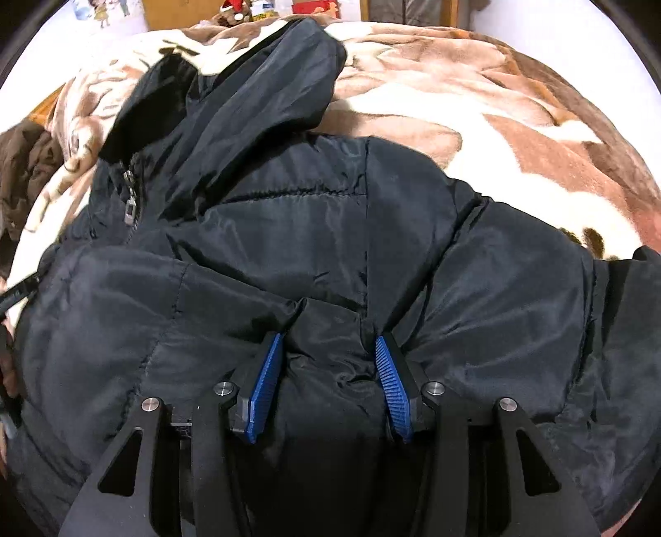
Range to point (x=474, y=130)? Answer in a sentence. The camera depth at point (x=474, y=130) is 17.5 cm.
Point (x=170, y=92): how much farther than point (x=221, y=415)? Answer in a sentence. The difference in camera distance, point (x=170, y=92) minus point (x=221, y=415), is 6.5 cm.
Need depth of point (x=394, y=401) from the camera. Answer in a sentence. Relative to the camera, point (x=394, y=401) sits at a depth of 7.5 cm.
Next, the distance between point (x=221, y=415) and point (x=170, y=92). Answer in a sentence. Point (x=221, y=415) and point (x=170, y=92) are 21.3 cm apart.
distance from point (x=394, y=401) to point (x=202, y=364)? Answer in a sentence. distance from point (x=394, y=401) to point (x=202, y=364) is roughly 7.7 cm
